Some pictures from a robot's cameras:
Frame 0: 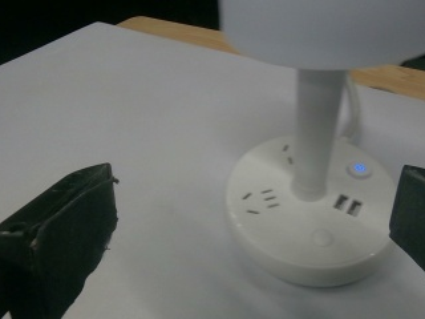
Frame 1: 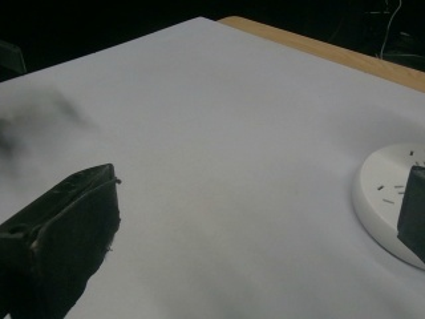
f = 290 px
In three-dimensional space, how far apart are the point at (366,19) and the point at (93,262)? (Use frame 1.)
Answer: A straight line from the point at (366,19) to the point at (93,262) would be 186.8 cm long.
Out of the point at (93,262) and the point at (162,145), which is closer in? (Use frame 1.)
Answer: Weighing the point at (93,262) against the point at (162,145) for camera distance, the nearer is the point at (93,262).
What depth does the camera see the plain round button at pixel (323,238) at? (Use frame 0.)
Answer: Seen from the camera, the plain round button at pixel (323,238) lies at a depth of 16.9 cm.
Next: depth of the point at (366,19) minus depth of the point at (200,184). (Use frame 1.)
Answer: Measured from the camera, the point at (366,19) sits behind the point at (200,184) by 123.9 cm.
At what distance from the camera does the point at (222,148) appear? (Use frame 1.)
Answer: The distance between the lens and the point at (222,148) is 31.7 cm.
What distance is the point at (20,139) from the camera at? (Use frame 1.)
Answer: In camera coordinates, the point at (20,139) has a depth of 36.7 cm.
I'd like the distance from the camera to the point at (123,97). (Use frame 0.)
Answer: Seen from the camera, the point at (123,97) lies at a depth of 37.2 cm.
